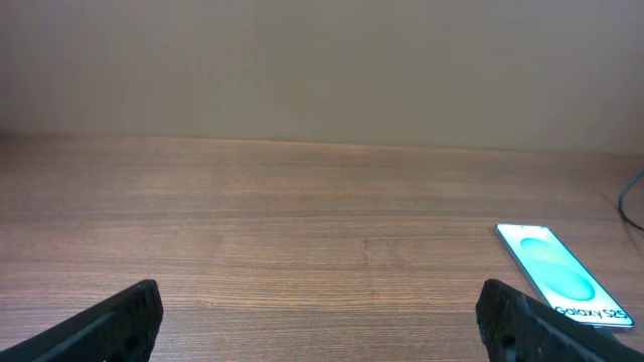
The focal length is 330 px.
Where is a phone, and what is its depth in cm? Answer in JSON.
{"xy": [574, 293], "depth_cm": 32.4}
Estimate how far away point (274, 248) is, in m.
0.36
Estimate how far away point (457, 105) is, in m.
0.61
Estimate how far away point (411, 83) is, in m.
0.59
